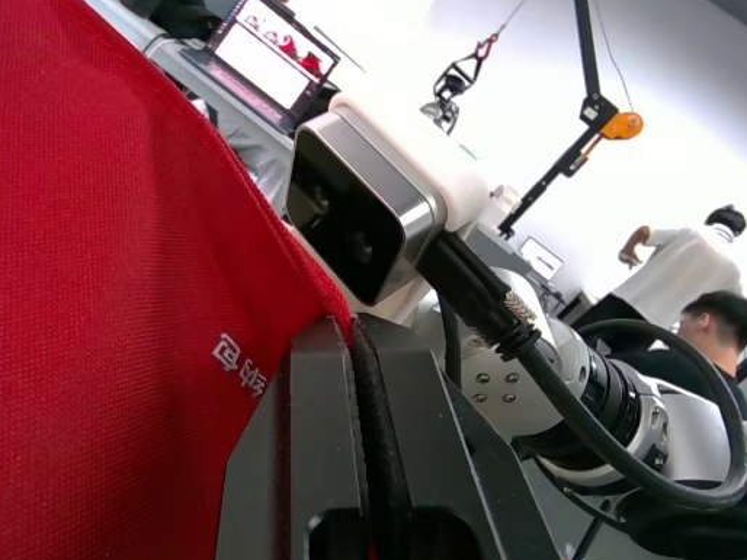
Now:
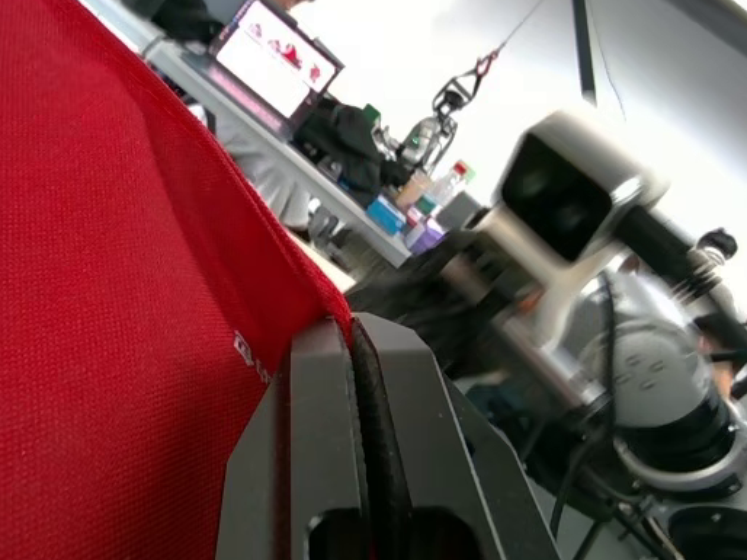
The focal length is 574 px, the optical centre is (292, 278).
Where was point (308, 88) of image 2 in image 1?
[307, 78]
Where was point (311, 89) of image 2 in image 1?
[310, 80]
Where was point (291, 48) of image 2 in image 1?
[289, 40]
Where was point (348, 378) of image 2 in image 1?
on the gripper
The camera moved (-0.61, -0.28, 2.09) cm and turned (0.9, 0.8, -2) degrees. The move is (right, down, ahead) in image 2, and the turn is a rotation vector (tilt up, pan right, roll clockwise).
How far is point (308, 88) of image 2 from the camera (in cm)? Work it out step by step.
Match in image 1: (307, 78)
Lens distortion: small
With the camera's turn undone = (307, 78) rotated by (-0.9, -0.8, 2) degrees = (306, 89)
Shift in x = 306 - 308 = -2 px, too small to triangulate
Depth ≈ 140.9 cm
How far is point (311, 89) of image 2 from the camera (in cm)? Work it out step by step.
Match in image 1: (310, 80)
Lens distortion: small
With the camera's turn undone = (310, 80) rotated by (-0.9, -0.8, 2) degrees = (309, 91)
Shift in x = 309 - 311 = -2 px, too small to triangulate
Depth ≈ 141.0 cm
